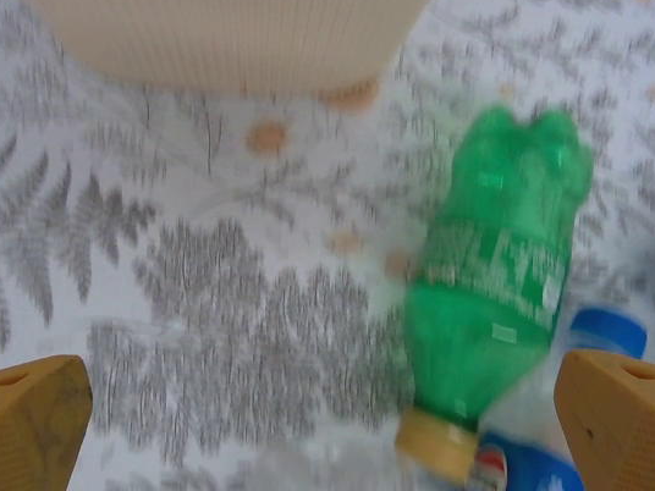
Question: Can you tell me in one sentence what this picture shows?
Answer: A blurry view from between two orange-brown gripper fingers shows a green plastic bottle lying on a white cloth with grey leaf prints, with a blue-capped bottle beside it and part of a ribbed, cream-coloured object at the top.

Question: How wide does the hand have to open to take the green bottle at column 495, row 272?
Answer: 0.055 metres

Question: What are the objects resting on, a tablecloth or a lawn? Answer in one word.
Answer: Tablecloth

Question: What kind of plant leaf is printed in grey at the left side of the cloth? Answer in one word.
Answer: Fern

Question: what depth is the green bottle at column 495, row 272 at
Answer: 0.182 metres

